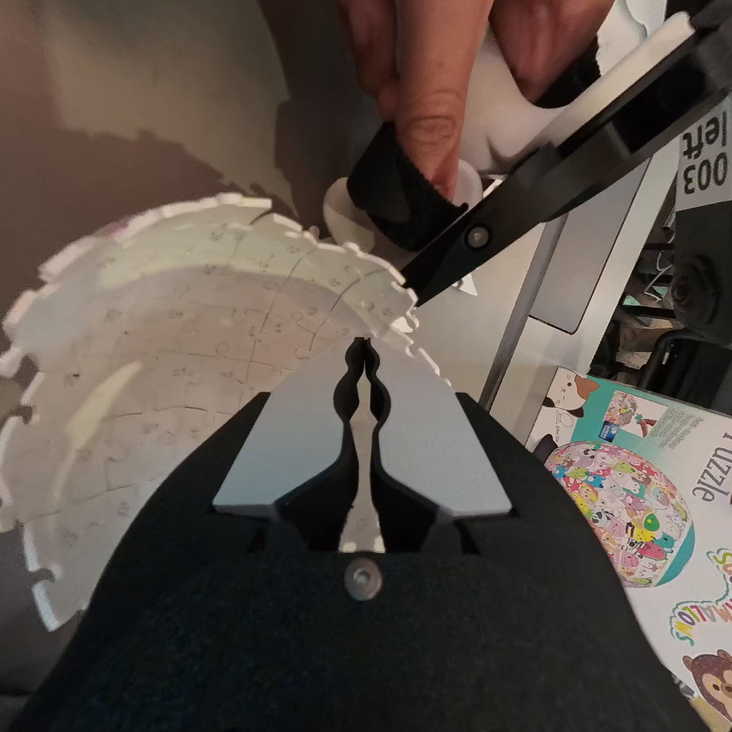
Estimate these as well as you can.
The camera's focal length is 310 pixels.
Input: Of the printed puzzle box at pixel <634, 475> and the surface at <206, 331>, which lies nearer to the camera?
Output: It's the surface at <206, 331>.
Input: Taking 40 mm as the threshold, is the surface at <418, 43> beyond it from the camera? (yes/no)
Output: yes
Input: Depth to the surface at <30, 375>, please.
Output: Maybe 118 mm.
Input: The surface at <259, 568>: more than 80 mm from the lens or not? (yes/no)
Output: no
Input: How far does the surface at <517, 323> lie from the point of view of this shot?
Output: Somewhere near 265 mm.
Input: please estimate depth for the surface at <7, 646>
Output: Maybe 142 mm.
Input: The surface at <184, 24> is how far from the camera?
Output: The camera is 109 mm from the surface at <184, 24>.
